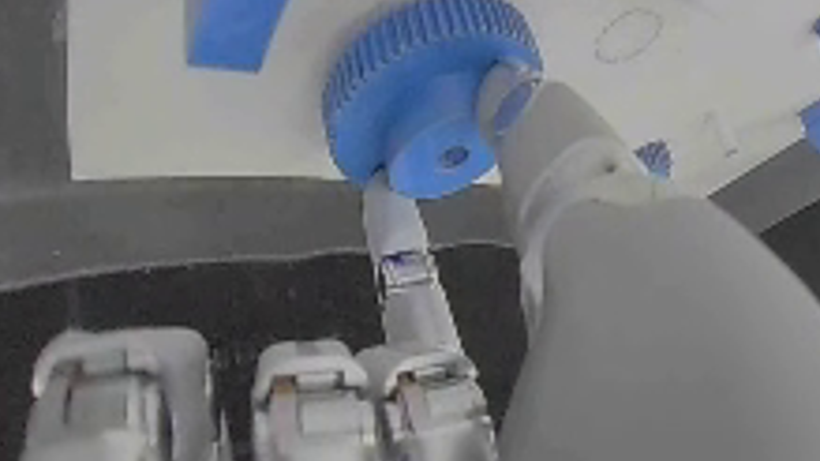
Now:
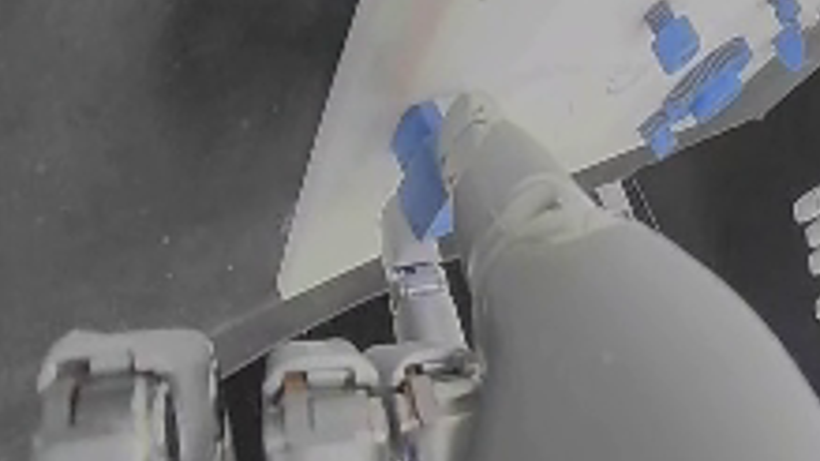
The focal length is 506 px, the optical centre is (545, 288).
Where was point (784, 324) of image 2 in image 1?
hidden
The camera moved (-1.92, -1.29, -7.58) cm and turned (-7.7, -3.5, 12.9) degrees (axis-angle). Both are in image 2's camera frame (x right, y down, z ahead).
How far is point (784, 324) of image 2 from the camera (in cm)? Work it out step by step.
In image 1: hidden, so can't triangulate
Depth by eye ≈ 108.9 cm
